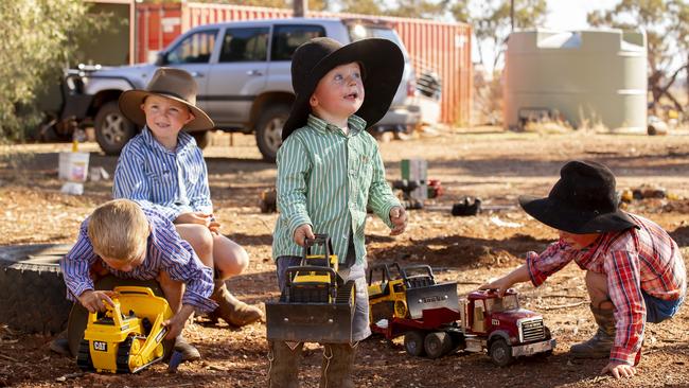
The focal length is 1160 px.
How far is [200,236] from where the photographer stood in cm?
579

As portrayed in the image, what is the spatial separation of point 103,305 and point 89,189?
8.64 meters

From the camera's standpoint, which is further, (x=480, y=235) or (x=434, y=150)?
(x=434, y=150)

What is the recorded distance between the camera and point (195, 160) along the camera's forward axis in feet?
20.7

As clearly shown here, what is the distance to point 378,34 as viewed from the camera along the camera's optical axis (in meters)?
17.5

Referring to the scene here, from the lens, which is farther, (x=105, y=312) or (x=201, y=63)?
(x=201, y=63)

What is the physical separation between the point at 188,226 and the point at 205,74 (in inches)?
468

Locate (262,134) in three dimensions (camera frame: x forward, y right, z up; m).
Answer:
(16.97, -1.21, 0.88)

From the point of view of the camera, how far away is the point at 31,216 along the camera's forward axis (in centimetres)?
1100

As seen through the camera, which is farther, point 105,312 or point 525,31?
point 525,31

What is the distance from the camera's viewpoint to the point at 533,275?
5.38 metres

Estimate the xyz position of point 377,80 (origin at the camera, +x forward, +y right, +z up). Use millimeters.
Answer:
(5043, 146, 497)

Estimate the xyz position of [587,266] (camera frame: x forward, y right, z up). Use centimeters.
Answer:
(522, 110, -33)

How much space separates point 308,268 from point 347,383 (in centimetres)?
72

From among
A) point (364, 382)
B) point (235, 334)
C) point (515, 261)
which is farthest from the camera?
point (515, 261)

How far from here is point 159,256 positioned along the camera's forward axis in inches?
210

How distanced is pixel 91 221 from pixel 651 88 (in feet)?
109

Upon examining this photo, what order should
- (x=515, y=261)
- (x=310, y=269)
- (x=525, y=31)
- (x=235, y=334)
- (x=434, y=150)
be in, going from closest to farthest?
(x=310, y=269) < (x=235, y=334) < (x=515, y=261) < (x=434, y=150) < (x=525, y=31)

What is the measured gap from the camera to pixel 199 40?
58.4 feet

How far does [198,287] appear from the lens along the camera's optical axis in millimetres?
5387

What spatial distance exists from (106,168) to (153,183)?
10.6 m

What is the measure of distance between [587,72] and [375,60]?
74.7 feet

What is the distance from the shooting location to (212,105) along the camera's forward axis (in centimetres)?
1744
